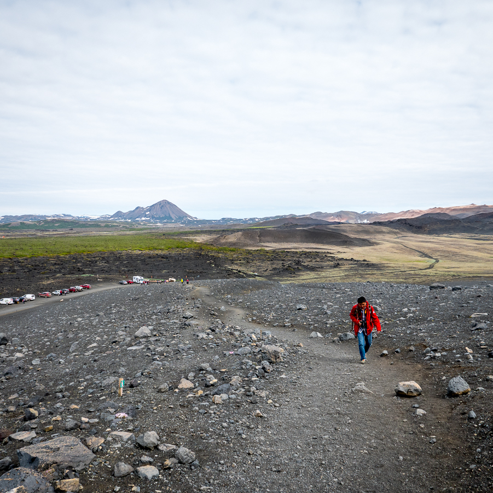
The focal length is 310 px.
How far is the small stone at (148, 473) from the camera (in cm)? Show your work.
Opposite edges: (135, 470), (159, 473)
Physical size ≈ 41.8 cm
Size in pixels = √((159 - 135)² + (473 - 470)²) = 24 px
Depth = focal length × physical size / size in pixels = 310 × 41.8 / 24 = 539.9 cm
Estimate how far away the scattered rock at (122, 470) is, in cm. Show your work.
Opposite edges: (113, 469), (133, 469)
Physical size ≈ 34.8 cm
Size in pixels = 133 - 113 = 20 px
Depth = focal length × physical size / size in pixels = 310 × 34.8 / 20 = 539.4 cm
